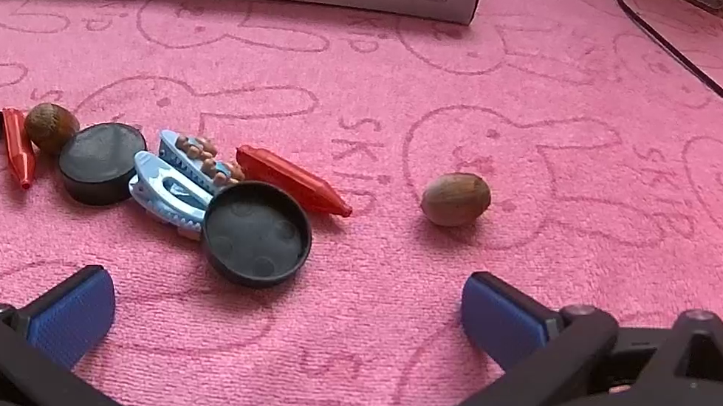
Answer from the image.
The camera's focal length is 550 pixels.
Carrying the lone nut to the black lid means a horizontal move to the left in the frame.
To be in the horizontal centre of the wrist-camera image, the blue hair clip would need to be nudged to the right.
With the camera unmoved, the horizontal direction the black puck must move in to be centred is right.
